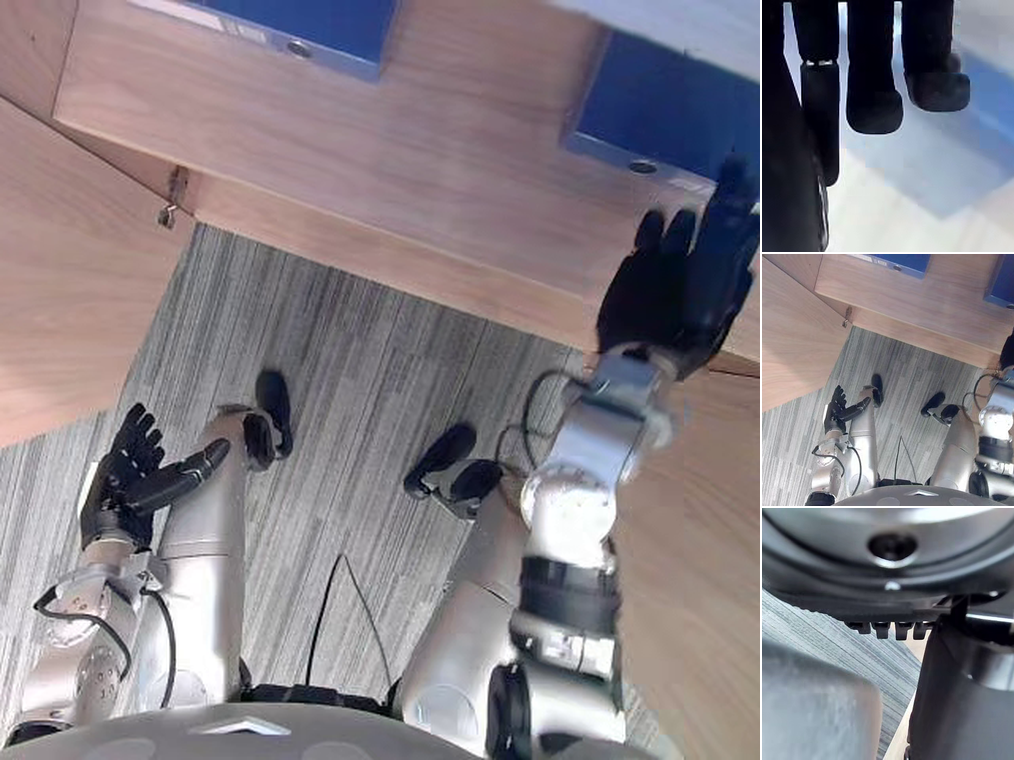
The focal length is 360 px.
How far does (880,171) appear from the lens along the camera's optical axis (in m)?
0.411

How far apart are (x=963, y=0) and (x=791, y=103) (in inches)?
7.45

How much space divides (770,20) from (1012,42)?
203 mm

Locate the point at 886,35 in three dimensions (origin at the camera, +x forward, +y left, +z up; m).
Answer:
(0.120, 0.001, 0.030)

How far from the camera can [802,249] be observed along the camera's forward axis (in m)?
0.085

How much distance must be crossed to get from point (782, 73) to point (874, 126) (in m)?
0.064

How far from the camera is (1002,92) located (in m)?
0.259

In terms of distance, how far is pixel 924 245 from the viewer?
40.3cm

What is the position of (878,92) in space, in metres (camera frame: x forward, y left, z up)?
(0.124, 0.004, 0.011)

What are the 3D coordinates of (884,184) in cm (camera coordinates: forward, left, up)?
(41.5, 0.5, -6.6)

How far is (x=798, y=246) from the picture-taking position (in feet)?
0.270

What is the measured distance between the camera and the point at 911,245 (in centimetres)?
40.0

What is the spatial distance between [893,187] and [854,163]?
0.050 meters

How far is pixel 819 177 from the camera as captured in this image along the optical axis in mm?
94

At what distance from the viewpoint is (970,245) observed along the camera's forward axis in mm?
412

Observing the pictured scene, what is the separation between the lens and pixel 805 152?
0.248 feet
